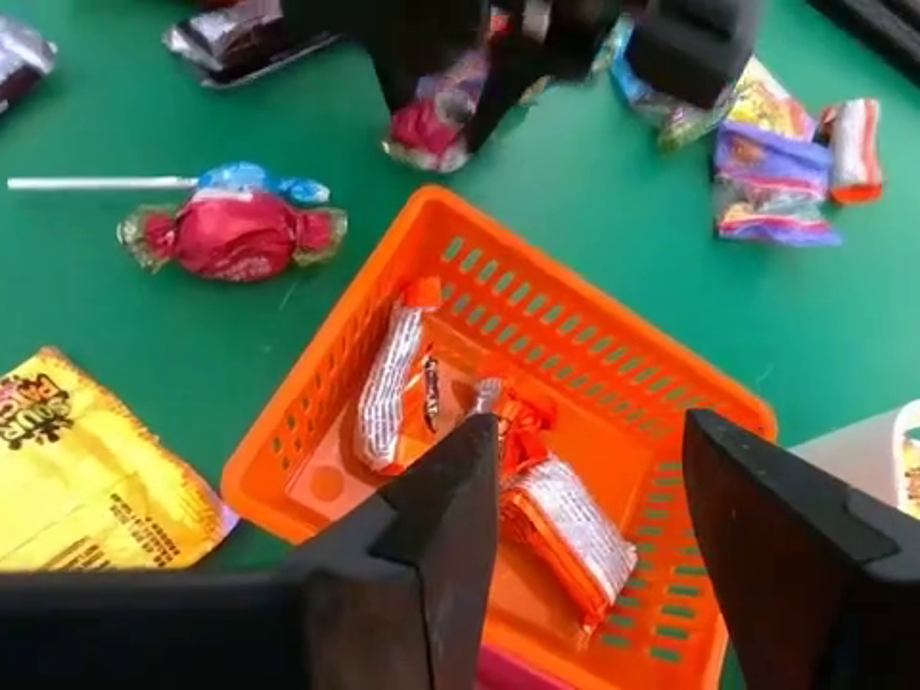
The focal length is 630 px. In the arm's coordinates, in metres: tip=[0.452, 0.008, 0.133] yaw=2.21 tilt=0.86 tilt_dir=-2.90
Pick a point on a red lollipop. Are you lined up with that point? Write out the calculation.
Red lollipop: pixel (219, 230)
Where the gripper would land if lowered straight down: (402, 533)
Error right in the picture ≈ -0.074 m
Error up in the picture ≈ 0.085 m
Picture right, in the arm's axes = (cos(yaw), sin(yaw)) = (cos(2.21), sin(2.21)) = (-0.597, 0.803)
Picture up, in the arm's axes = (-sin(yaw), cos(yaw)) = (-0.803, -0.597)
Move = error right · picture right + error up · picture up = -0.074 · (-0.597, 0.803) + 0.085 · (-0.803, -0.597) = (-0.024, -0.110) m
Goal = tip + move = (0.452, 0.008) + (-0.024, -0.110) = (0.428, -0.102) m
Distance to move = √((-0.024)² + (-0.110)²) = 0.113 m
Lined up (within 0.02 m)? 0.113 ≥ 0.02, so no
